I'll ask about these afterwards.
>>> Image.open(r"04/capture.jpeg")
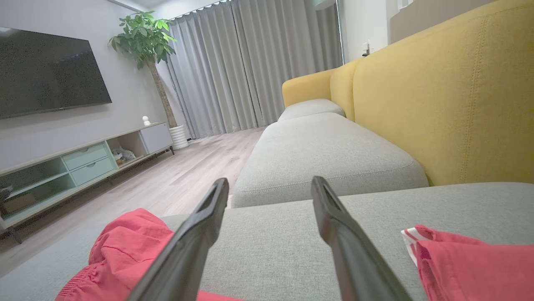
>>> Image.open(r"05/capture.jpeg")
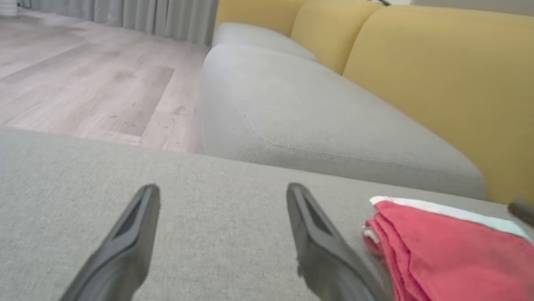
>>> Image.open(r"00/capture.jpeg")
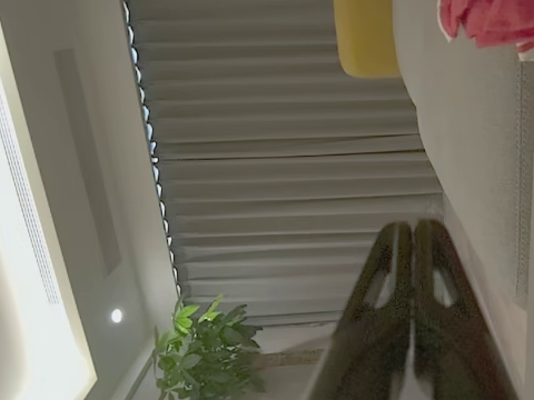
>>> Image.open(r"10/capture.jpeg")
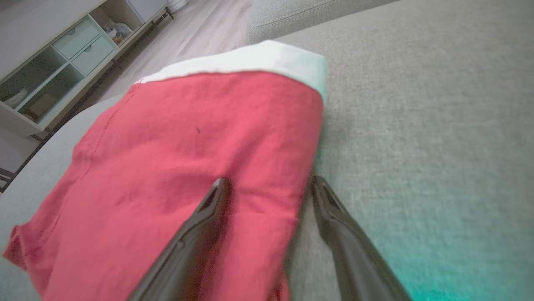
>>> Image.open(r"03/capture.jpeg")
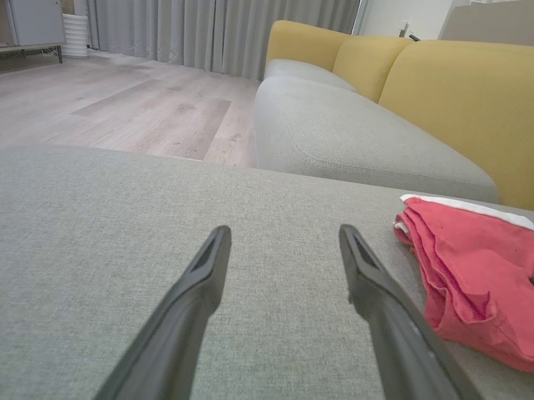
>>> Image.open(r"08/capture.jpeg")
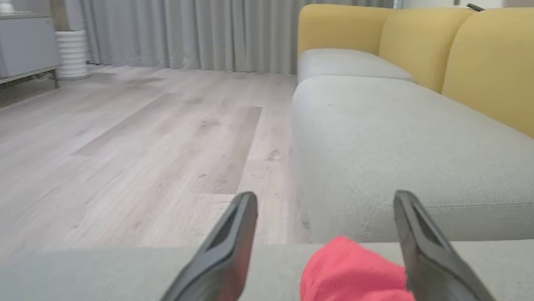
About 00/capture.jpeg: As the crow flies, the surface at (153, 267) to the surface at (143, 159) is 3 feet.
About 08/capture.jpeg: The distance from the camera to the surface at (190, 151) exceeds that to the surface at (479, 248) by 4 feet.
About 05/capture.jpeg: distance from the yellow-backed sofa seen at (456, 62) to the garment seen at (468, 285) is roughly 3 feet
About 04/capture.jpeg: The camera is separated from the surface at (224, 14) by 11 feet.
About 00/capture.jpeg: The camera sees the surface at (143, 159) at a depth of 14 feet.
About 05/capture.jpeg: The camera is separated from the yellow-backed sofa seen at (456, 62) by 3 feet.
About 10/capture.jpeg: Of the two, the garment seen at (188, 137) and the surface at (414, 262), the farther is the garment seen at (188, 137).
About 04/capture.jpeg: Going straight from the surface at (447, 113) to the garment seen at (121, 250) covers 2 feet.
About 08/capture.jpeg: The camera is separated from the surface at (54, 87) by 9 feet.
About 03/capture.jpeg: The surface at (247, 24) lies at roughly 10 feet from the camera.
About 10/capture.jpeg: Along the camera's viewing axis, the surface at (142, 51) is 7 feet out.
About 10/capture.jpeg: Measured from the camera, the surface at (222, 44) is 4 feet away.
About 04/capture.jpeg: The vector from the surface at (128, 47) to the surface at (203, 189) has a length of 9 feet.
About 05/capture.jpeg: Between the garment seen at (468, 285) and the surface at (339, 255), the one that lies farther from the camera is the garment seen at (468, 285).
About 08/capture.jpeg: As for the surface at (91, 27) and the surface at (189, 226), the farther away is the surface at (91, 27).
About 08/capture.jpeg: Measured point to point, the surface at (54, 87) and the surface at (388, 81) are 8 feet apart.
